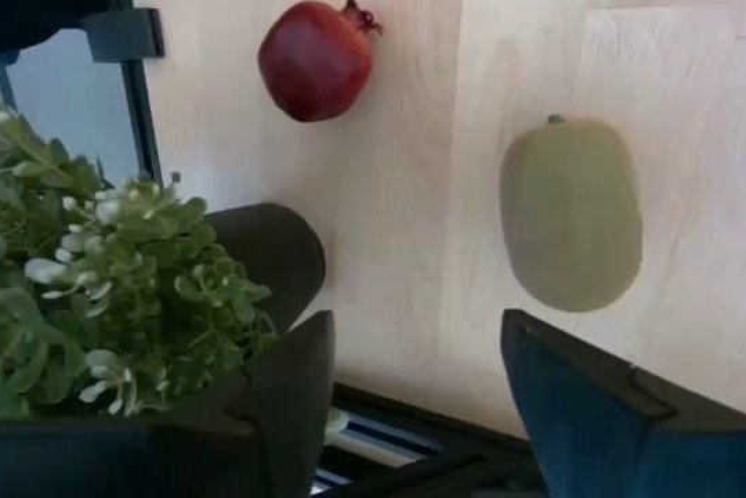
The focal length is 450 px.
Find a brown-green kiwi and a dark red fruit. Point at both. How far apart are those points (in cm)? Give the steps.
Brown-green kiwi: pixel (572, 209), depth ≈ 14.9 cm
Dark red fruit: pixel (317, 58), depth ≈ 17.4 cm
Offset across the image ≈ 10.8 cm
Depth offset = 17.4 - 14.9 = 2.5 cm
Total distance = √(offset across the image² + depth offset²) = √(10.8² + 2.5²) = 11.1 cm
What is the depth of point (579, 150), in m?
0.151
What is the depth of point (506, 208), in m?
0.170
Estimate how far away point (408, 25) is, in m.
0.193
